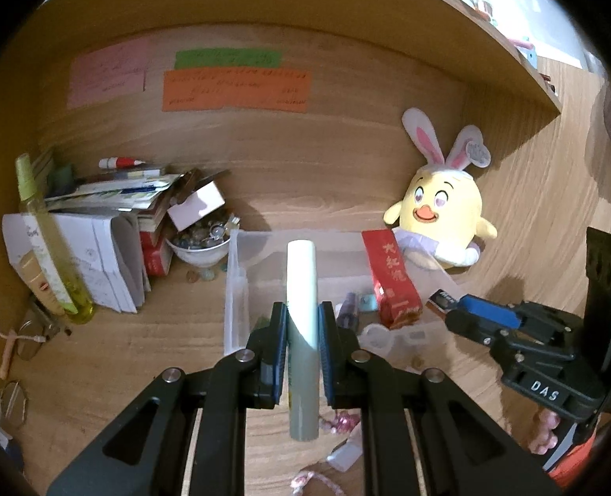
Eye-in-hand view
Operator: please estimate depth for the spot at pixel (317, 242)
[cm] No need to be exact.
Robot: I'd estimate 31 cm.
Operator: please estimate depth for the spot at pixel (269, 121)
[cm] No need to be exact.
Robot: I'd estimate 31 cm.
Operator: please estimate depth for the spot at pixel (245, 360)
[cm] No need to be exact.
Robot: I'd estimate 8 cm.
Operator: please estimate depth for the spot at pixel (269, 303)
[cm] No need to be exact.
Robot: I'd estimate 30 cm.
Operator: please estimate depth for the spot at pixel (215, 56)
[cm] No need to be exact.
Robot: I'd estimate 23 cm.
Operator: please estimate depth for the spot at pixel (115, 375)
[cm] No need to be exact.
Robot: I'd estimate 17 cm.
Operator: Quick one: depth of the spot at pixel (128, 284)? [cm] No need to be exact.
Robot: I'd estimate 22 cm.
Operator: Measure how far the spot at pixel (269, 303) and the spot at pixel (269, 121) are from each other. [cm] No need to be exact.
Robot: Looks like 25 cm.
